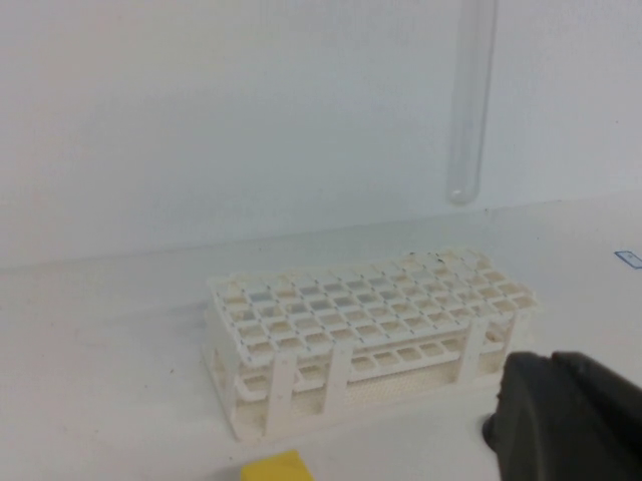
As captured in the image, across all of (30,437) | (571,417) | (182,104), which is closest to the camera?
(571,417)

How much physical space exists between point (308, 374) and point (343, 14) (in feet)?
1.135

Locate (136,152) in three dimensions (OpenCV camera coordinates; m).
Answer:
(-0.172, -0.087, 0.565)

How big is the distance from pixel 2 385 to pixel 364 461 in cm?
25.9

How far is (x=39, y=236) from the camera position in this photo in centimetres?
56.6

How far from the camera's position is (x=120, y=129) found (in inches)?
21.66

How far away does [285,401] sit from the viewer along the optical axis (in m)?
0.399

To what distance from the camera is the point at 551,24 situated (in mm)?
658

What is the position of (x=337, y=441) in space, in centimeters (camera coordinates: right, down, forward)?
(1.0, 13.2, 41.4)

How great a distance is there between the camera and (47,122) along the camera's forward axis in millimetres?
526

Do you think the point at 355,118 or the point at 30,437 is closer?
the point at 30,437

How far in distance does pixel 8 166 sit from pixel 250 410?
31.0cm

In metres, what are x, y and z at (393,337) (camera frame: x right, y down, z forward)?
(0.047, 0.060, 0.408)

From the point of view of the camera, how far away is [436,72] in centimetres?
63.5

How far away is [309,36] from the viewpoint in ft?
1.879

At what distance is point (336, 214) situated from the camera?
0.671m

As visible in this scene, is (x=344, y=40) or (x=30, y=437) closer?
(x=30, y=437)

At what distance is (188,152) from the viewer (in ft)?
1.909

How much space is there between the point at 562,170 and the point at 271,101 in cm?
38.7

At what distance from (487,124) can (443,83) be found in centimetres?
7.9

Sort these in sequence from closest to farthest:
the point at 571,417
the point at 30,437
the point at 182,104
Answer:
the point at 571,417, the point at 30,437, the point at 182,104

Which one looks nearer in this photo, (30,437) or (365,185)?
(30,437)

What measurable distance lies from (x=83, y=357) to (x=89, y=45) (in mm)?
256
